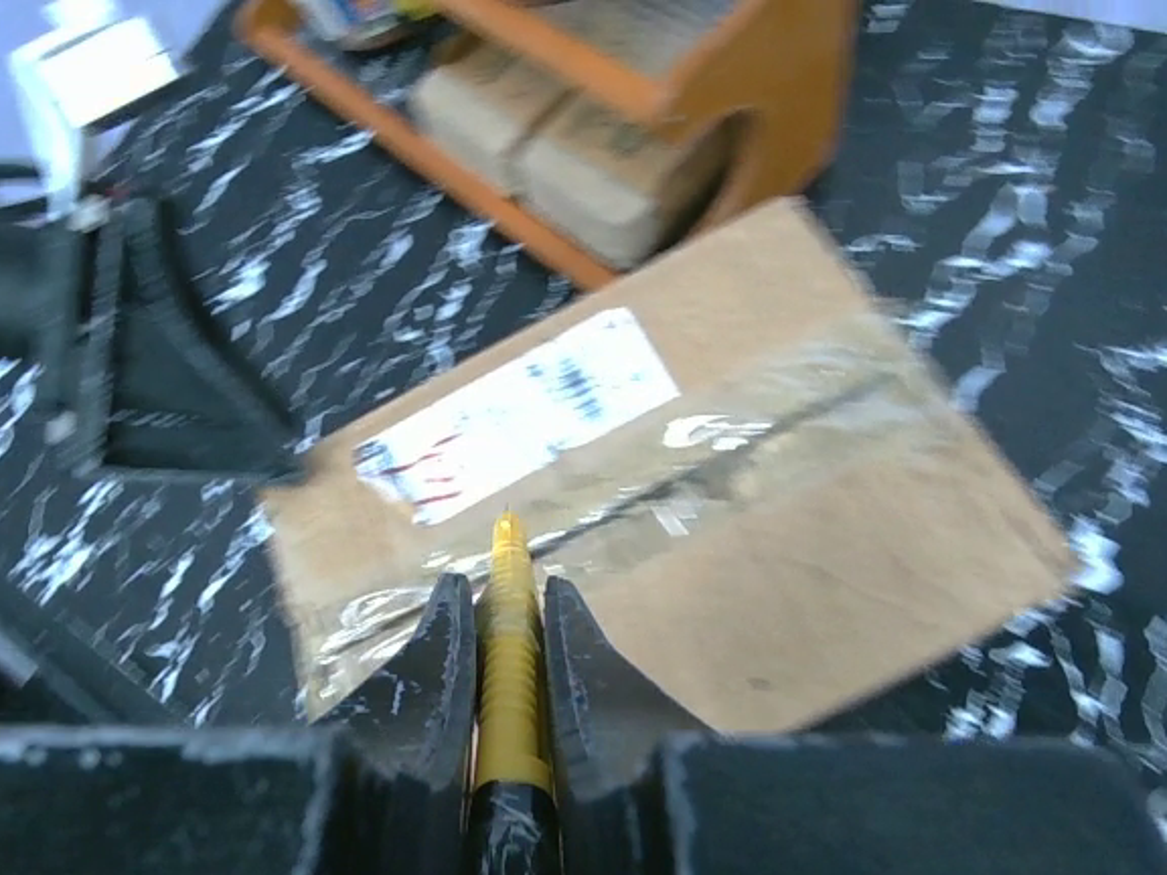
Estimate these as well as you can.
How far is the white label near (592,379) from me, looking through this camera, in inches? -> About 12.5 in.
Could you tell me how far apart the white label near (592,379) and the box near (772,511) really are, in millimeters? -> Close to 88 mm.
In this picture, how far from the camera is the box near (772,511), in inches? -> It's 11.1 in away.
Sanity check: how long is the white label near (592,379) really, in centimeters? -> I make the white label near (592,379) about 12.4 cm.
